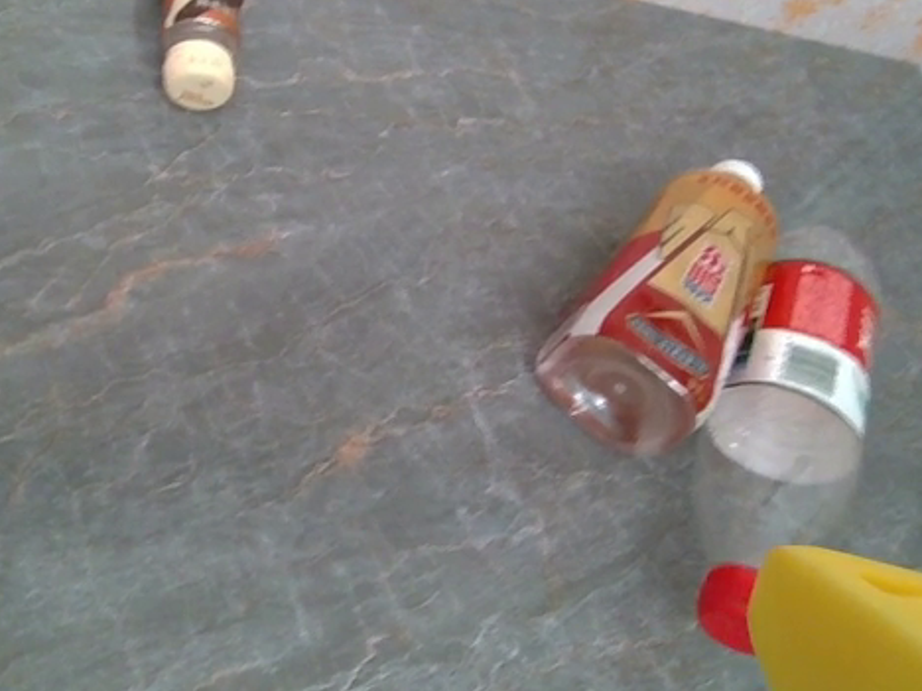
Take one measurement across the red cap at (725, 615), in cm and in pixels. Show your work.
Physical size ≈ 3.1 cm
Edge pixels: (725, 646), (727, 563)
Size in pixels = √((727 - 725)² + (646 - 563)²) = 83 px
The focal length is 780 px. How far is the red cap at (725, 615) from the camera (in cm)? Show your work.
Distance from the camera = focal length × physical size / size in pixels = 780 × 3.1 / 83 = 29.1 cm
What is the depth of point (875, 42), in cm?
63.5
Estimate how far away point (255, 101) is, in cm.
39.2
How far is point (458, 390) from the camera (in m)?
0.342
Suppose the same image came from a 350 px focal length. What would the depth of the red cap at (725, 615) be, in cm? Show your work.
Distance from the camera = focal length × physical size / size in pixels = 350 × 3.1 / 83 = 13.1 cm
